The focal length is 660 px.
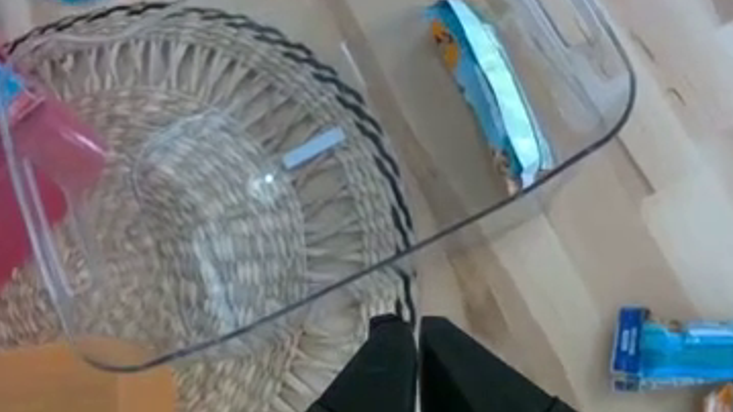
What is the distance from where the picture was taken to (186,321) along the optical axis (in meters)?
0.37

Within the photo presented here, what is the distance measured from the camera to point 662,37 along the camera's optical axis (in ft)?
1.23

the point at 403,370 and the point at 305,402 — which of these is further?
the point at 305,402

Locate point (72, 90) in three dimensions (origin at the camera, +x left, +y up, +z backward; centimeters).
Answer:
(19.1, 7.5, -43.4)

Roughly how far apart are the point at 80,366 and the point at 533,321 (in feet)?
0.83

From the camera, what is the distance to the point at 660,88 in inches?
14.46

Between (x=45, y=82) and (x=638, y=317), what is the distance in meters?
0.39

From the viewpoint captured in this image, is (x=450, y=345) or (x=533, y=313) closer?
(x=450, y=345)

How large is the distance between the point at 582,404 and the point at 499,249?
0.09m

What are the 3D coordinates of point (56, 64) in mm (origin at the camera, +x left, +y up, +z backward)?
(206, 94, -443)

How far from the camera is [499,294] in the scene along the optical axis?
352mm

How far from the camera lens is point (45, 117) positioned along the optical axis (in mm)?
420

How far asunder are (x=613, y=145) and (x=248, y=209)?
0.21 meters

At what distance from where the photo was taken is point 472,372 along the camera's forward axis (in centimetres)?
8.2

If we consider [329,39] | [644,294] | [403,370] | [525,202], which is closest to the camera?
[403,370]

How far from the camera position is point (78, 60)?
1.442ft

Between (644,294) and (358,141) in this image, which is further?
(358,141)

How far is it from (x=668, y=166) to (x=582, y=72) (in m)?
0.07

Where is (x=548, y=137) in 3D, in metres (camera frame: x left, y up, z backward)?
(-0.100, 0.037, -0.370)

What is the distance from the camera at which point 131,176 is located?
0.41 meters

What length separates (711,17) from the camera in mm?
373

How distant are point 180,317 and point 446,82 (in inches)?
8.03

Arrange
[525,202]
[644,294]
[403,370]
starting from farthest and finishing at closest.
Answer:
[525,202] > [644,294] > [403,370]
